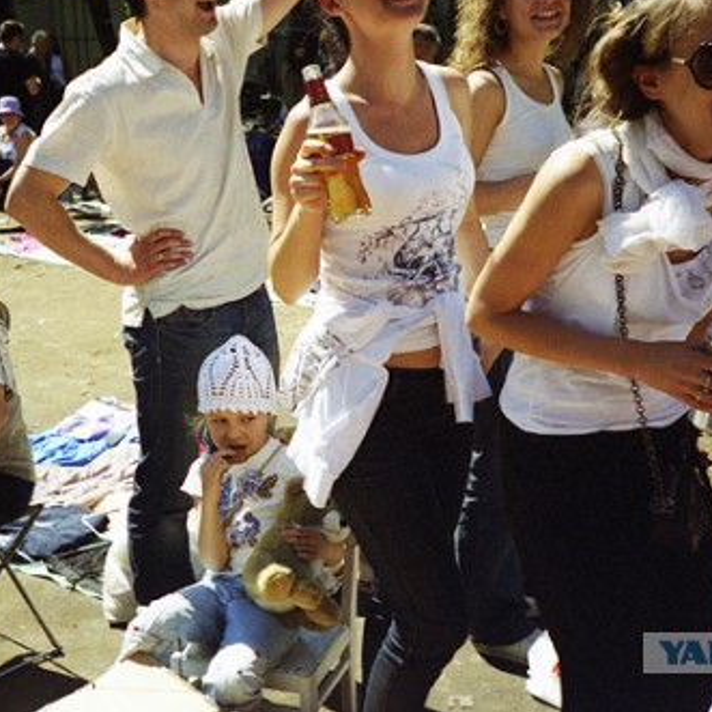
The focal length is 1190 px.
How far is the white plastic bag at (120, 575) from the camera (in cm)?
394.7
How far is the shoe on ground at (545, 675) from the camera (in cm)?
342.2
